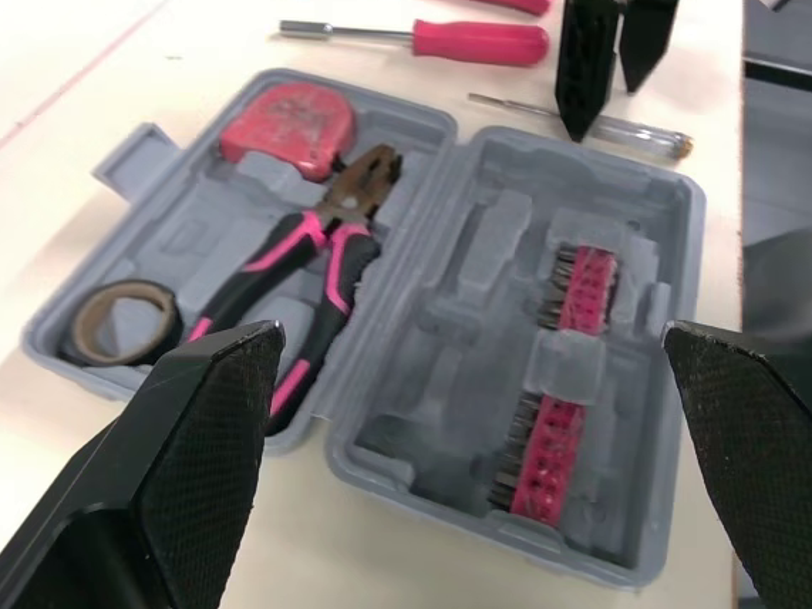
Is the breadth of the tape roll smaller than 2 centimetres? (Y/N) N
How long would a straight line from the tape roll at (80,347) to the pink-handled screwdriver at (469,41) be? 27.6 centimetres
